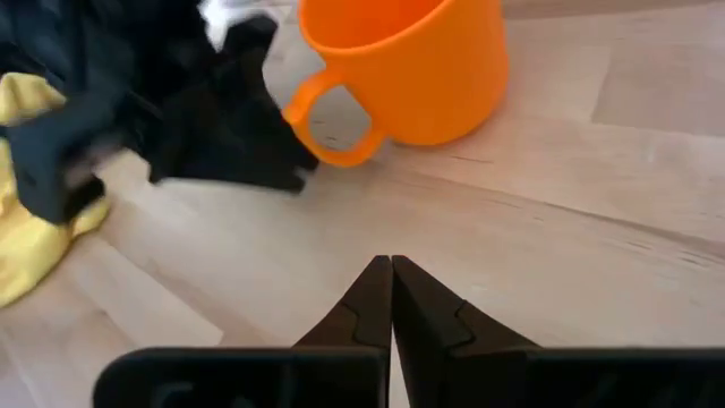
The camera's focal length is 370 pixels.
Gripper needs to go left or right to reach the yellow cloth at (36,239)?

left

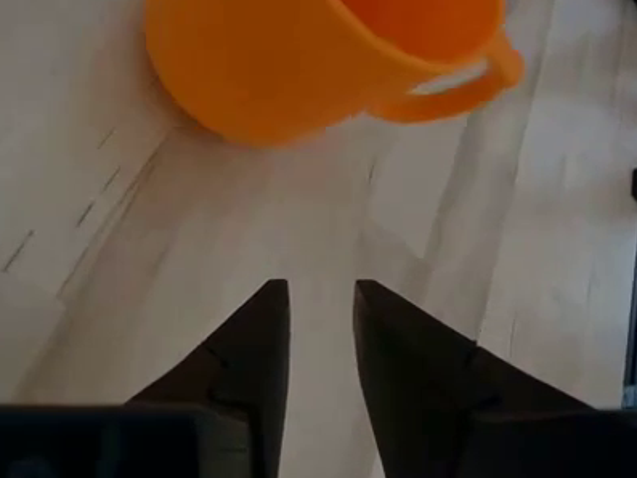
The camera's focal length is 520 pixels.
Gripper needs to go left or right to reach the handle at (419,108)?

right

